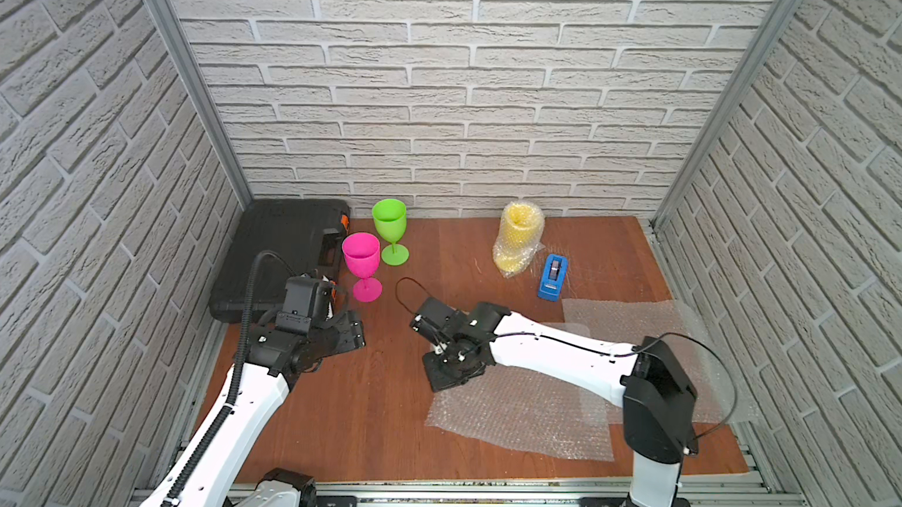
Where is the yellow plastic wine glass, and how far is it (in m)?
(520, 236), 1.001 m
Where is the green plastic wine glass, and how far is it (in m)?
(390, 215), 1.040 m
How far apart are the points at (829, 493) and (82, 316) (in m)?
1.272
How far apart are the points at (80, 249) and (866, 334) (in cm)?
122.3
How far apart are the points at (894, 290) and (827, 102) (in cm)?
33.5
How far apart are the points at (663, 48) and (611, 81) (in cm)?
11.2
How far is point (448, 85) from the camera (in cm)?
95.4
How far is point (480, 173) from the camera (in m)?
1.152
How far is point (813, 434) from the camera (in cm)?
75.9
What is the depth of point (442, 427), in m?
0.765
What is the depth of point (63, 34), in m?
0.609
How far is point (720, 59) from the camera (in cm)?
90.4
